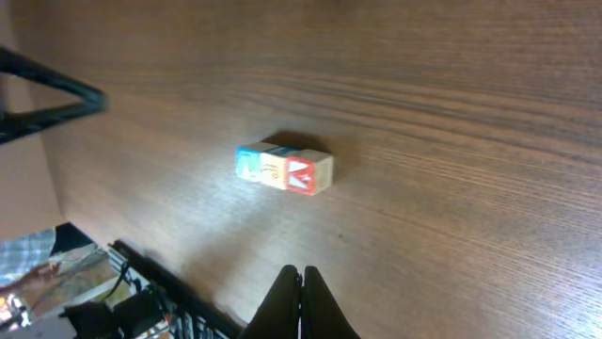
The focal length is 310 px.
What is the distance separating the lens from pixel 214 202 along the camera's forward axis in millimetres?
397

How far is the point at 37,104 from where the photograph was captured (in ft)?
2.47

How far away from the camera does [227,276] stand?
42.3 cm

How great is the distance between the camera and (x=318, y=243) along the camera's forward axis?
1.005 ft

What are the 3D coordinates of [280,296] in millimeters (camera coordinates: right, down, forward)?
(-4, 30, 71)

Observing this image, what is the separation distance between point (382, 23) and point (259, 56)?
12.4 centimetres

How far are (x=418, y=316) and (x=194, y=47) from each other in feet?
1.17

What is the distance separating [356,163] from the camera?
259 mm

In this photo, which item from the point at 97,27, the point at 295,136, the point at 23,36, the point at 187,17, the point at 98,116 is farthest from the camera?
the point at 23,36

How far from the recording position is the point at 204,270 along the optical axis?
1.496 ft

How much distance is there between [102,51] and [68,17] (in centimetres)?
12.9

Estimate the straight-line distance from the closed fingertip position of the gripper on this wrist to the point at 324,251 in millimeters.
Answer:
216

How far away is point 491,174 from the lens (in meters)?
0.20

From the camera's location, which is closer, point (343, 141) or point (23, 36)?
point (343, 141)

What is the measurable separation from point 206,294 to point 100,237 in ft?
1.34

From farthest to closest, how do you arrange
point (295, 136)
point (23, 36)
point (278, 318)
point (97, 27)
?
point (23, 36) → point (97, 27) → point (295, 136) → point (278, 318)

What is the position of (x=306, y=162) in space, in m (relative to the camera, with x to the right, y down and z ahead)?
(0.006, -0.005, 0.252)

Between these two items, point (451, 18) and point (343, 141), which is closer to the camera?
point (451, 18)

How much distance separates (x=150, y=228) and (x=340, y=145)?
42.1 centimetres

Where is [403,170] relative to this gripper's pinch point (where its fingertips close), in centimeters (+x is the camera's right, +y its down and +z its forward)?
(8.1, -3.3, 14.1)

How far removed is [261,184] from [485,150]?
0.21 metres

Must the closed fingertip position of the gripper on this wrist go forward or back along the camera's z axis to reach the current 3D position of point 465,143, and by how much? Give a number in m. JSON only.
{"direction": "forward", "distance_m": 0.111}

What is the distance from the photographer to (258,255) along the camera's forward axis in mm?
369

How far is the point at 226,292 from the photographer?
1.424ft

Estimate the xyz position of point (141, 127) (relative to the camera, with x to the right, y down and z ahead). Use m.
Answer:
(-0.241, -0.063, 0.467)

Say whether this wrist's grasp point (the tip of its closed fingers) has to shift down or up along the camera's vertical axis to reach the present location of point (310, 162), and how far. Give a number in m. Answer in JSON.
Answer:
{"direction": "up", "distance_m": 0.040}

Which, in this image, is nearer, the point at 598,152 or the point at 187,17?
the point at 598,152
